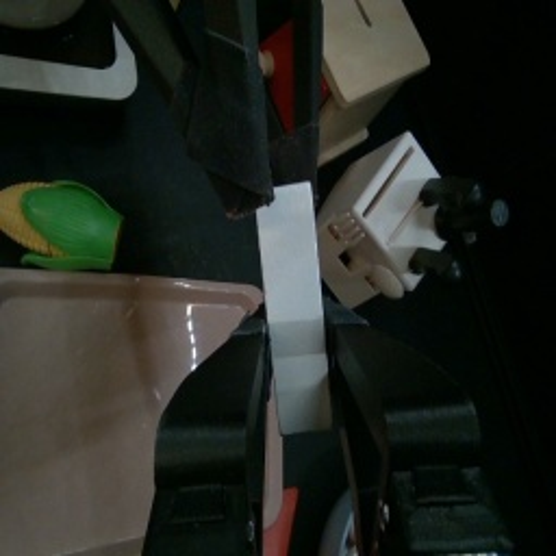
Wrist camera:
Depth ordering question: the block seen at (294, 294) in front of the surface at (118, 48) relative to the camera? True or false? true
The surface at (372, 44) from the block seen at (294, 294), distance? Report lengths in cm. Around 25.7 cm.
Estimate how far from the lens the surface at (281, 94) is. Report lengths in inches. The camera is 12.4 in from the surface at (281, 94).
